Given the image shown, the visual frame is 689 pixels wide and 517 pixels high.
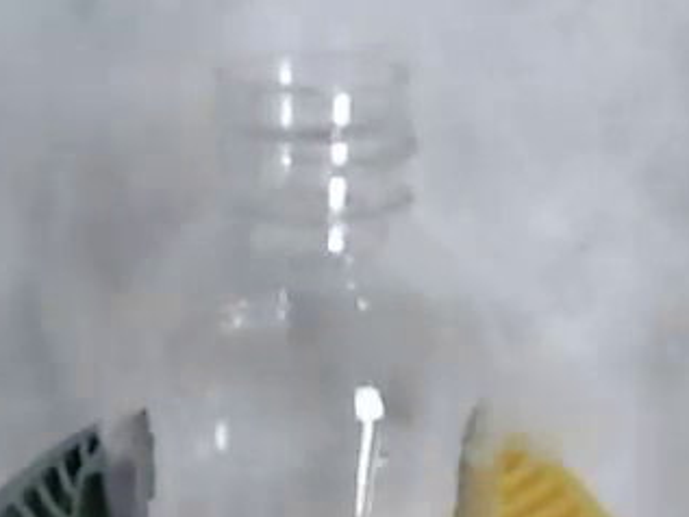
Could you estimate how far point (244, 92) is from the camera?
0.119 m

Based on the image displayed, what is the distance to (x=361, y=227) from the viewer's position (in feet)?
0.435

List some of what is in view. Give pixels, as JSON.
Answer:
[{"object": "clear bottle", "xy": [303, 492]}]

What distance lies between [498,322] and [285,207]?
0.032 m

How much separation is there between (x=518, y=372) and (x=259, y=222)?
0.133 ft

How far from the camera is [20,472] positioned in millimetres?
121

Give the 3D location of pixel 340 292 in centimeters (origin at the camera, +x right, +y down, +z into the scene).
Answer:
(-0.1, 0.5, 13.5)

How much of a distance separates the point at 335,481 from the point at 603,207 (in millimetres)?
52

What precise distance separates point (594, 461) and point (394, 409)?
0.028 m

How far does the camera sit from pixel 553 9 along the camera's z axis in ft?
0.389

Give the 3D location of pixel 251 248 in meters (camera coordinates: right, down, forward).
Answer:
(-0.013, -0.001, 0.132)

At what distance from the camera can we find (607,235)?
128mm

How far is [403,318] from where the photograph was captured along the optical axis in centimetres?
13.6

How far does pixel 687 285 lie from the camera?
0.430ft

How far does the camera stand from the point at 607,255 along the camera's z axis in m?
0.129
